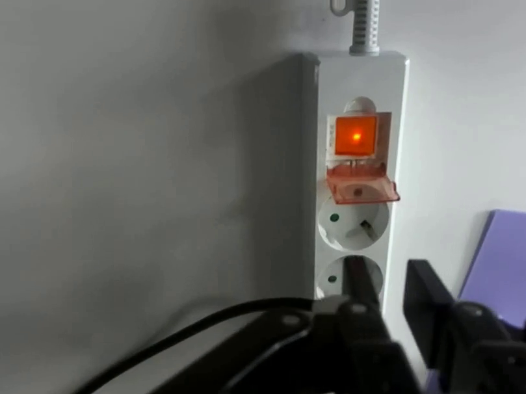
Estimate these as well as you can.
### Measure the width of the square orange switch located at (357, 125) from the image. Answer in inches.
0.9

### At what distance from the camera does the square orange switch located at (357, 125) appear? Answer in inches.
9.8

